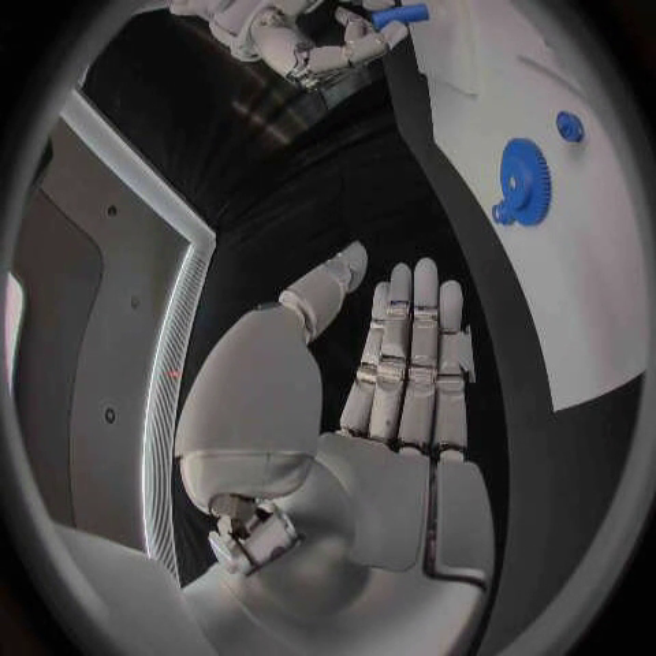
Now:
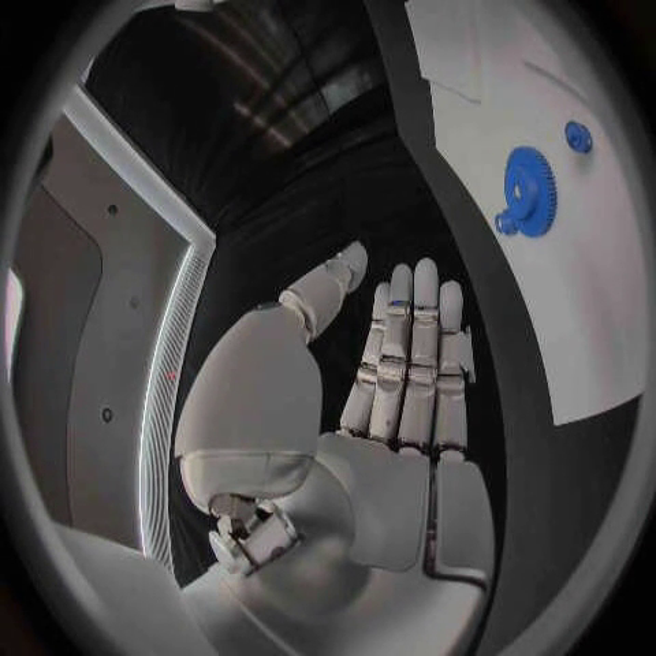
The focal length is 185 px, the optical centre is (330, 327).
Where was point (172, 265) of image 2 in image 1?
[173, 266]
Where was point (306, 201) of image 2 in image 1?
[306, 198]
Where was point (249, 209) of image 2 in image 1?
[248, 208]
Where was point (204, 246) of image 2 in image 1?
[204, 245]
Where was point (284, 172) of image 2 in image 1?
[284, 170]
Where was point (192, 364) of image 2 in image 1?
[192, 364]
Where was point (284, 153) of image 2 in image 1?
[283, 151]
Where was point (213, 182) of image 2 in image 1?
[213, 181]
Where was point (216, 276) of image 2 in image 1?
[216, 275]
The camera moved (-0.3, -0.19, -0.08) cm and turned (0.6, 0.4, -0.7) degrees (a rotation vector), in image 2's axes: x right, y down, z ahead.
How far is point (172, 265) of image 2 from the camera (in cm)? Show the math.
Same point in image 1: (173, 266)
Lens distortion: too large to triangulate
Estimated depth ≈ 109.0 cm
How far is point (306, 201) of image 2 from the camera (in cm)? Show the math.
Same point in image 1: (306, 198)
Lens distortion: too large to triangulate
Estimated depth ≈ 91.4 cm
